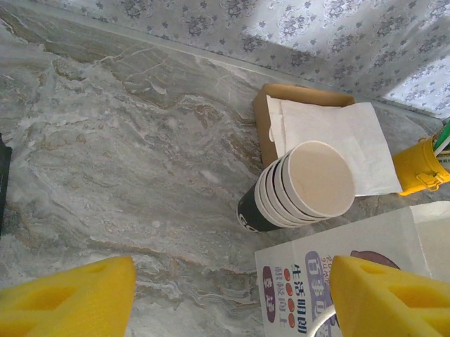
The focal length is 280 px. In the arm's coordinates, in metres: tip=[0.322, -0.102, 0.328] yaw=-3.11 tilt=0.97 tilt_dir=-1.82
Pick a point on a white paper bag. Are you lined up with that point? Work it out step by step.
White paper bag: pixel (408, 238)
Spot straight below the gripper: (145, 297)
Error right in the image ~ 0.151 m
Error up in the image ~ 0.032 m
Image right, in the arm's axes = (cos(yaw), sin(yaw)) = (cos(-3.11), sin(-3.11)) = (-1.000, -0.032)
Image up, in the arm's axes = (-sin(yaw), cos(yaw)) = (0.032, -1.000)
Move = error right * image right + error up * image up = 0.151 * (-1.000, -0.032) + 0.032 * (0.032, -1.000) = (-0.150, -0.037) m
Goal = tip + move = (0.322, -0.102) + (-0.150, -0.037) = (0.172, -0.139) m
Length of the move = sqrt((-0.150)**2 + (-0.037)**2) = 0.154 m
Lined up (within 0.02 m)? 0.154 >= 0.02, so no
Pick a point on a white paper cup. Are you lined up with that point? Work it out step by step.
White paper cup: pixel (316, 175)
Spot straight below the gripper: (145, 297)
Error right in the image ~ 0.174 m
Error up in the image ~ 0.136 m
Image right, in the arm's axes = (cos(yaw), sin(yaw)) = (cos(-3.11), sin(-3.11)) = (-1.000, -0.032)
Image up, in the arm's axes = (-sin(yaw), cos(yaw)) = (0.032, -1.000)
Move = error right * image right + error up * image up = 0.174 * (-1.000, -0.032) + 0.136 * (0.032, -1.000) = (-0.170, -0.142) m
Goal = tip + move = (0.322, -0.102) + (-0.170, -0.142) = (0.152, -0.244) m
Length of the move = sqrt((-0.170)**2 + (-0.142)**2) = 0.222 m
Lined up (within 0.02 m)? 0.222 >= 0.02, so no
